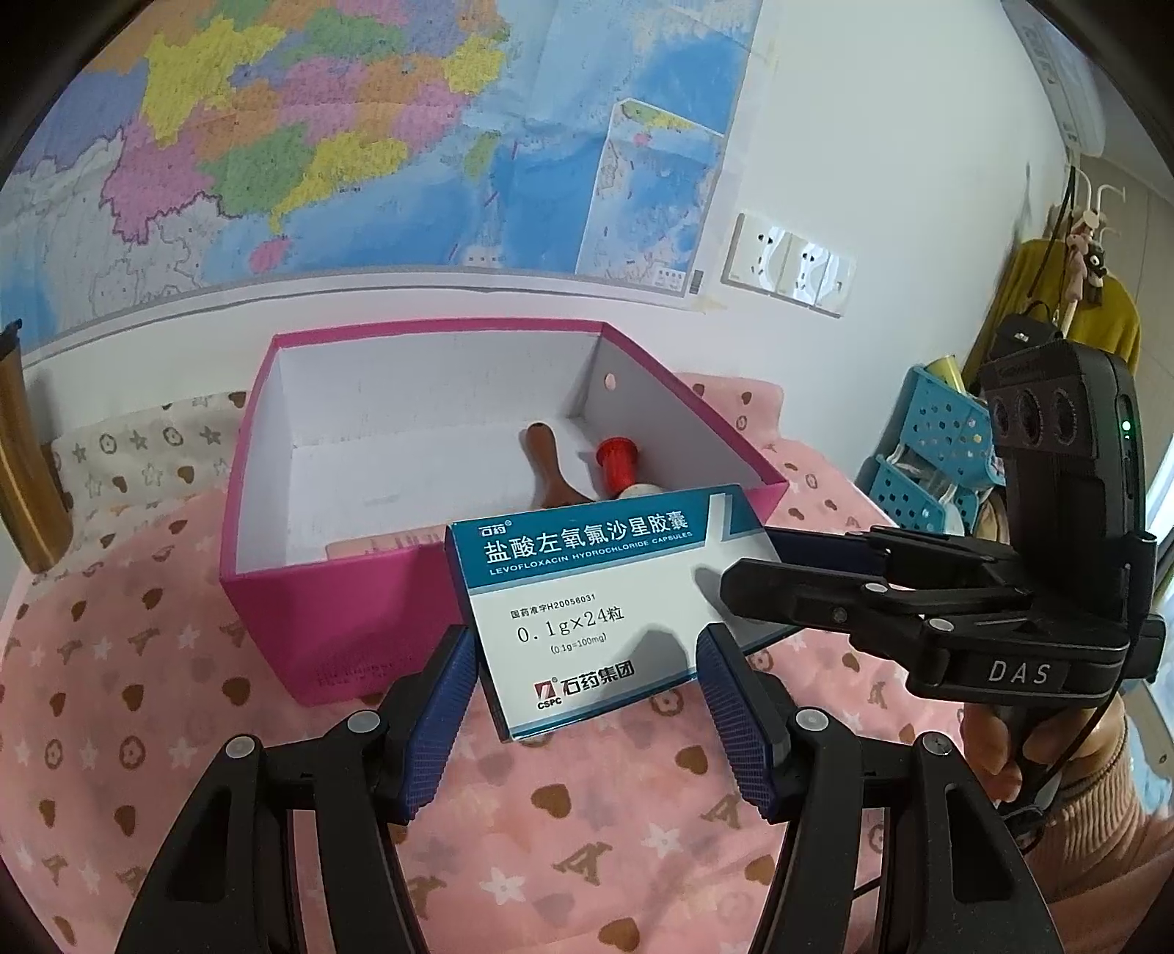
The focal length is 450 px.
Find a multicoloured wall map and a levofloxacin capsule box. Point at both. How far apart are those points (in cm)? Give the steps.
Multicoloured wall map: at (552, 140), depth ≈ 28.0 cm
Levofloxacin capsule box: at (588, 604), depth ≈ 12.7 cm
Difference in the image plane ≈ 34.0 cm
Depth difference = 28.0 - 12.7 = 15.3 cm
Total distance = √(difference in the image plane² + depth difference²) = √(34.0² + 15.3²) = 37.3 cm
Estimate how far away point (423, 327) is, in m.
0.32
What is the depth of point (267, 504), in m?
0.21
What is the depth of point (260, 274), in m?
0.25
